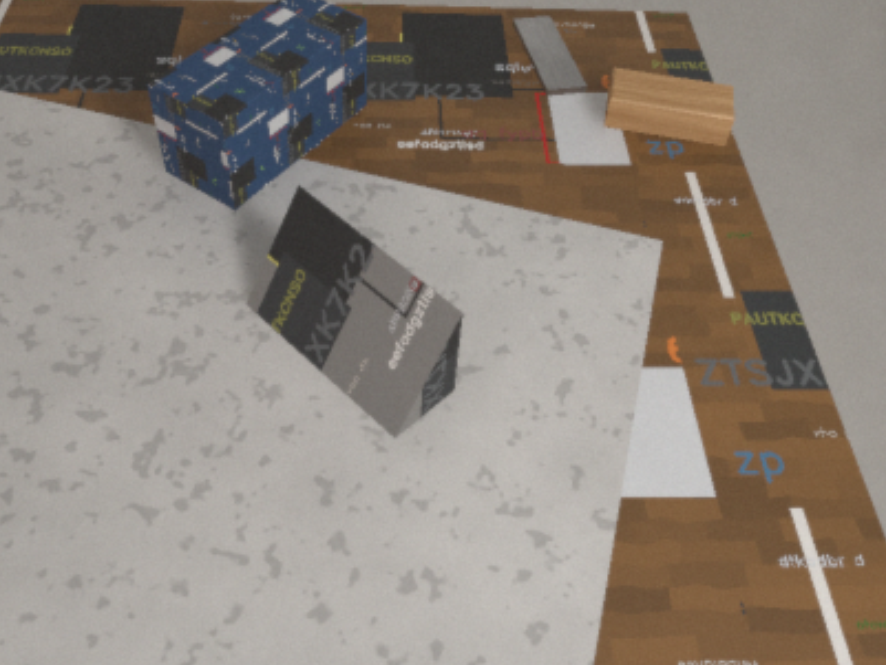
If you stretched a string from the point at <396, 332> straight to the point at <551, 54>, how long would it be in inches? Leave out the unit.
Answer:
11.3
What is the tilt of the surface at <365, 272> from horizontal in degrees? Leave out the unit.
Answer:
56
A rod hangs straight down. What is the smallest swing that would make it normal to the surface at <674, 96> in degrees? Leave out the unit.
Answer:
1
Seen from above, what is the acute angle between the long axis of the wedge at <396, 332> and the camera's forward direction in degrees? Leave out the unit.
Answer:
49
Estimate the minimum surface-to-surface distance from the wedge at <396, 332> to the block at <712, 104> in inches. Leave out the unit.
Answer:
8.4
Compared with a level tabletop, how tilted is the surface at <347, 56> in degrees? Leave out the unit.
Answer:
90
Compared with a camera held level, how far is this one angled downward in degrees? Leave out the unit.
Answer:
51
